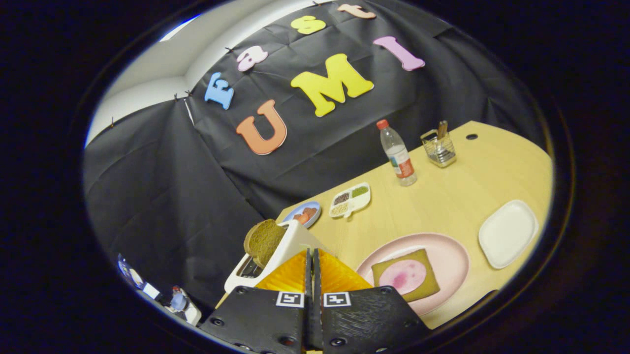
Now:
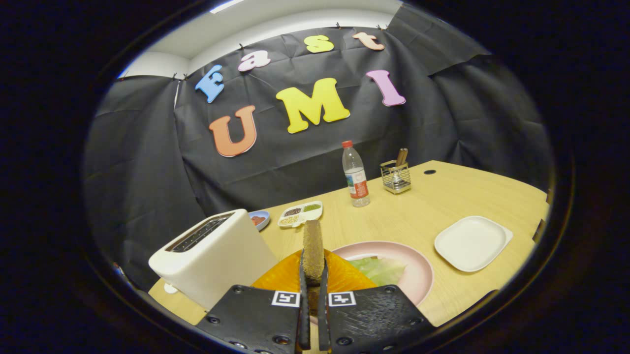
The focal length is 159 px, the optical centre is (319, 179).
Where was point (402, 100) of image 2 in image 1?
[421, 62]
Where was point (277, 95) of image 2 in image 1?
[292, 83]
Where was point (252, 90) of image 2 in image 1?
[264, 85]
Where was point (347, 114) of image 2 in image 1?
[371, 85]
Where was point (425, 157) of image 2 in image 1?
[463, 117]
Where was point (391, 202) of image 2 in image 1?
[438, 178]
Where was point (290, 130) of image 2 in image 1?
[318, 113]
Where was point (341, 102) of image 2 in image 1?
[360, 75]
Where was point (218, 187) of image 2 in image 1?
[264, 184]
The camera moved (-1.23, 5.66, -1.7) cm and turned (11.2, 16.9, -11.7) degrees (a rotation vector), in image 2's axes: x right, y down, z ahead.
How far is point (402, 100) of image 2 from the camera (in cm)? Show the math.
Match in image 1: (421, 62)
Lens distortion: too large to triangulate
Estimated depth ≈ 77.9 cm
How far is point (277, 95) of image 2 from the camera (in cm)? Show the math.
Match in image 1: (292, 83)
Lens distortion: too large to triangulate
Estimated depth ≈ 79.3 cm
